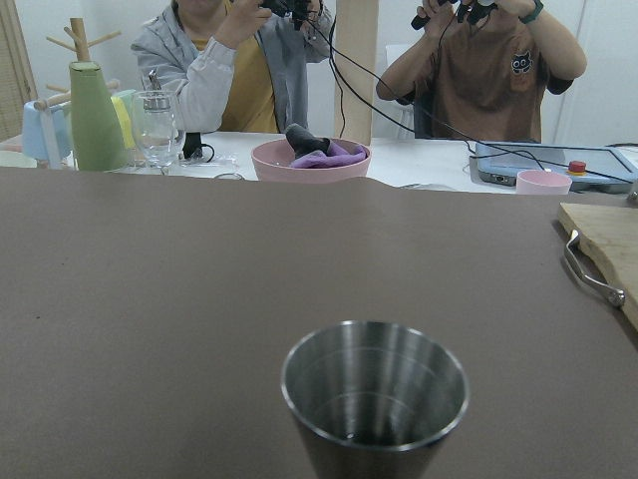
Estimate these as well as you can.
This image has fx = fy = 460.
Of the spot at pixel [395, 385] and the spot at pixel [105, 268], the spot at pixel [395, 385] is higher.
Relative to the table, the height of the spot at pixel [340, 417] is 0.09m.
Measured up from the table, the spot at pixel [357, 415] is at 0.09m.
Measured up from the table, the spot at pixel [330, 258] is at 0.00m.
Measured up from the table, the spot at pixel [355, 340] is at 0.11m.
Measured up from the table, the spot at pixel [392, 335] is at 0.11m.
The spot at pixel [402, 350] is 0.11m above the table.
